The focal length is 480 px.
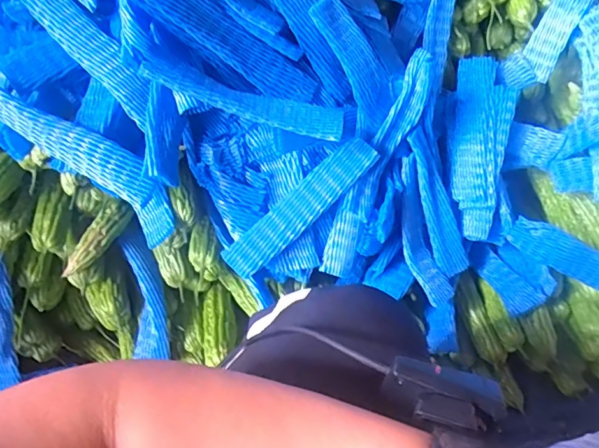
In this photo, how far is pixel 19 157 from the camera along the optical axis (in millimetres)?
606

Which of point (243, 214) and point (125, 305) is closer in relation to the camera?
point (243, 214)

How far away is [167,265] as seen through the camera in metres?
0.73

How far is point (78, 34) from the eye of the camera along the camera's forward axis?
0.60m

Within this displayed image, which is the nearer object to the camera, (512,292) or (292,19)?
(292,19)

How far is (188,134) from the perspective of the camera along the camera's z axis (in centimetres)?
61.9

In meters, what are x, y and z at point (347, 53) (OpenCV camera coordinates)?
(0.062, -0.222, 0.627)

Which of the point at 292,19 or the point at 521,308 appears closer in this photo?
the point at 292,19

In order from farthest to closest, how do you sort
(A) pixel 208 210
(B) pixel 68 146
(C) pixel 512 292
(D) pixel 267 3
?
1. (C) pixel 512 292
2. (A) pixel 208 210
3. (D) pixel 267 3
4. (B) pixel 68 146

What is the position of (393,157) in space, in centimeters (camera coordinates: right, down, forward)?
(13.5, -9.5, 69.0)

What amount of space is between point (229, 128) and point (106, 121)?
15.4cm

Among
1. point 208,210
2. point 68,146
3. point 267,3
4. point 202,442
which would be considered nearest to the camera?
point 202,442

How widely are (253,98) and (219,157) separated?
91 millimetres

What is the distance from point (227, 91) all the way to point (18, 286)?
0.45 m

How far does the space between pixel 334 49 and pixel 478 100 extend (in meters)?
0.28

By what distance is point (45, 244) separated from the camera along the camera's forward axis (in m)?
0.67

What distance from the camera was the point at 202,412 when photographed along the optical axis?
0.24 meters

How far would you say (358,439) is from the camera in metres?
0.24

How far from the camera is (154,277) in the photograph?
29.07 inches

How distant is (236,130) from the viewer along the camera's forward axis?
25.62 inches

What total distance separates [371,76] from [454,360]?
0.50 meters

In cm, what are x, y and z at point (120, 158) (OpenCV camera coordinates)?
(-20.2, -7.4, 54.3)

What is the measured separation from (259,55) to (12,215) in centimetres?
40.9
